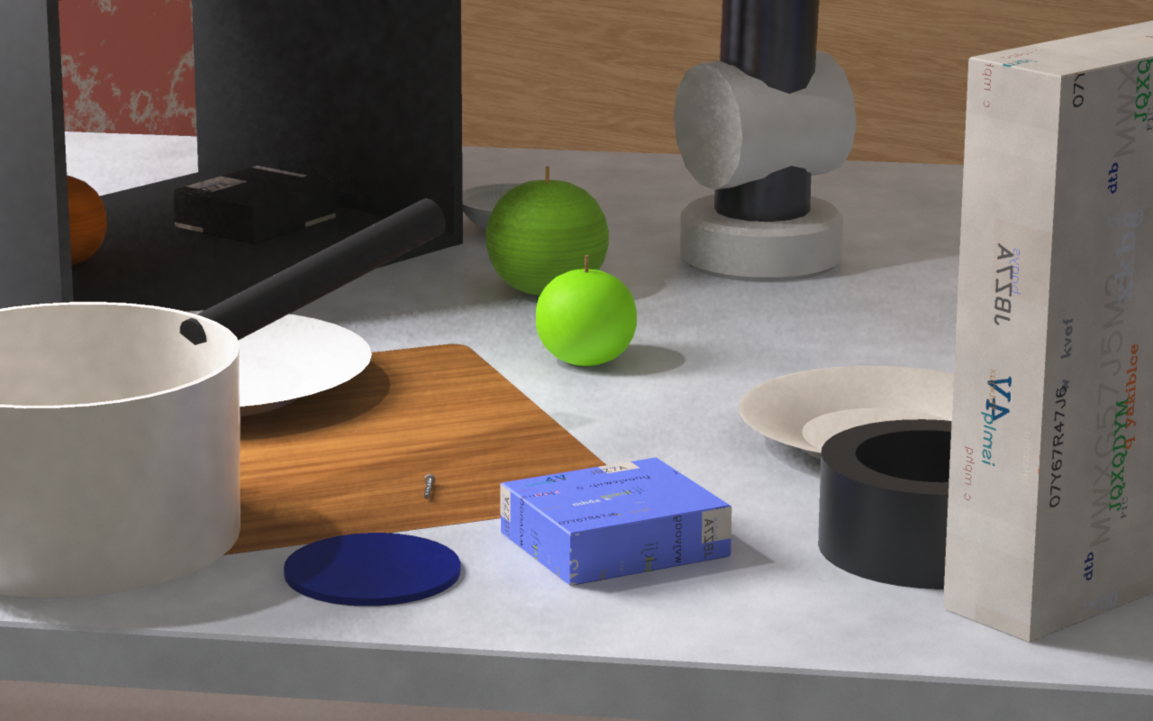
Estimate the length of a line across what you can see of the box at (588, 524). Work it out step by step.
True size ≈ 10.9 cm
Edge pixels: (509, 538), (725, 502)
Size in pixels = √((725 - 509)² + (538 - 502)²) = 219 px
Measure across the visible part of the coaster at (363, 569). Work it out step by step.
True size ≈ 8.4 cm
Edge pixels: (284, 569), (459, 569)
Size in pixels = 459 - 284 = 175 px
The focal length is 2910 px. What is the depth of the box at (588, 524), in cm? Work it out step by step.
Distance = focal length × true size / size in pixels = 2910 × 10.9 / 219 = 144.8 cm
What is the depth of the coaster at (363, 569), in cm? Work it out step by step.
Distance = focal length × true size / size in pixels = 2910 × 8.4 / 175 = 139.7 cm
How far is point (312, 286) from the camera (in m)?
1.518
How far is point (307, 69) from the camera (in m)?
2.017
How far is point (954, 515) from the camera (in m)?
1.344
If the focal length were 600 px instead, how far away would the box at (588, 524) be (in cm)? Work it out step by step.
Distance = focal length × true size / size in pixels = 600 × 10.9 / 219 = 29.9 cm
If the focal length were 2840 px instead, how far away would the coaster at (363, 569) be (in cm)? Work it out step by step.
Distance = focal length × true size / size in pixels = 2840 × 8.4 / 175 = 136.3 cm
